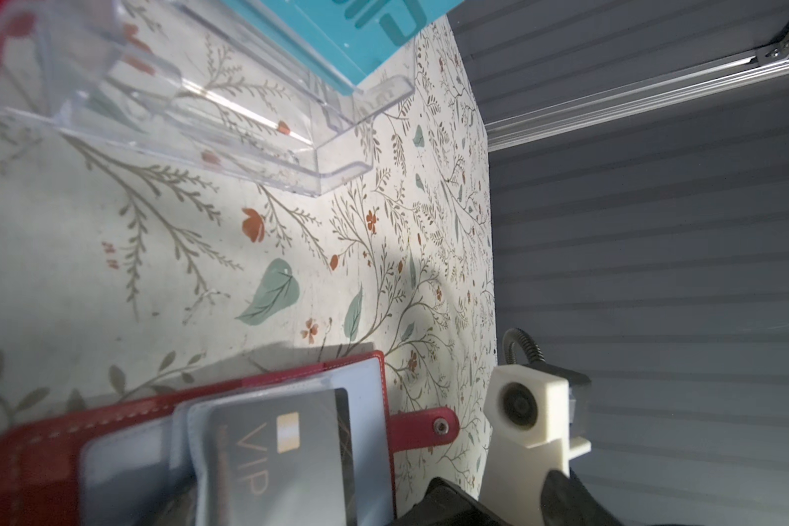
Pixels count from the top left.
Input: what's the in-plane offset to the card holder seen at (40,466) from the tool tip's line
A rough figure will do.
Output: left by 0.07 meters and up by 0.03 meters
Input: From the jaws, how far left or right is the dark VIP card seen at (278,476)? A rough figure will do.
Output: left by 0.03 meters
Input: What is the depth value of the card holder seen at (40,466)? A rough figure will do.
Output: approx. 0.07 meters
